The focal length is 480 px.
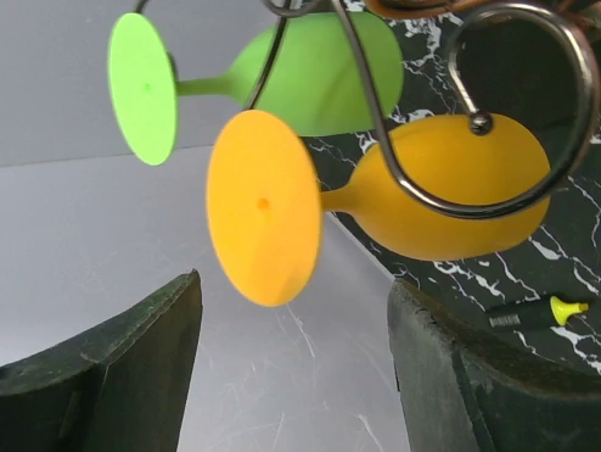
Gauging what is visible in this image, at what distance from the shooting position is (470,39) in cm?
44.4

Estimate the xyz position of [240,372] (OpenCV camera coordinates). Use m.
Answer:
(-0.058, 0.141, 0.461)

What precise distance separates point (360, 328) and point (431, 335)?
465 mm

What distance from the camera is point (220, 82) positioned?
0.880 feet

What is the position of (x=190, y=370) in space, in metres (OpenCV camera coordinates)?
(-0.033, 0.043, 0.142)

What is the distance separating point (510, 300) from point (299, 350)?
219 millimetres

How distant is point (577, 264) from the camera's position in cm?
42.0

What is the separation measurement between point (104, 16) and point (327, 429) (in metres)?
0.495

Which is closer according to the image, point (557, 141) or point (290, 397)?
point (557, 141)

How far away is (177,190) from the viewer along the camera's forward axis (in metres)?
0.633

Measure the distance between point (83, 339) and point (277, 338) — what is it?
1.388 feet

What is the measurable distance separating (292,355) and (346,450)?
10.6 centimetres

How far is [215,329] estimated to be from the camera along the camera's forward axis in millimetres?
487

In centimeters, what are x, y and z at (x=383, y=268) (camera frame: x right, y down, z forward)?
(10.5, 5.4, 60.3)

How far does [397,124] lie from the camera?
0.538m

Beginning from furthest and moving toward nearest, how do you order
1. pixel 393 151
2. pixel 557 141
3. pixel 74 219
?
1. pixel 74 219
2. pixel 557 141
3. pixel 393 151

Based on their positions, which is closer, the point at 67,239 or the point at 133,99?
the point at 133,99

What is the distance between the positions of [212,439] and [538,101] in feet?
1.314

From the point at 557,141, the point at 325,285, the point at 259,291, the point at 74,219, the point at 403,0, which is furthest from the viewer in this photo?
the point at 325,285

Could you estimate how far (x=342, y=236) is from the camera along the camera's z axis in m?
0.646

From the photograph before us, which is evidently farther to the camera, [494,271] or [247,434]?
[494,271]

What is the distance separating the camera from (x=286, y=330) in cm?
51.7

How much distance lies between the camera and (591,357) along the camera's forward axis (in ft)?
1.394
